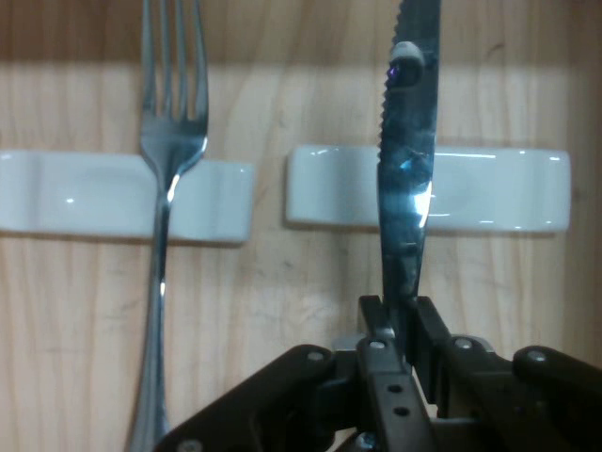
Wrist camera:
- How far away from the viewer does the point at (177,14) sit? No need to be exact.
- 0.25 m
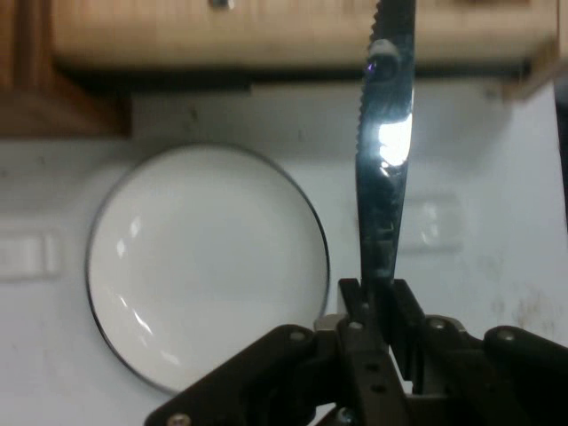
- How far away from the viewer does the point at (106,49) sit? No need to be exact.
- 0.32 m
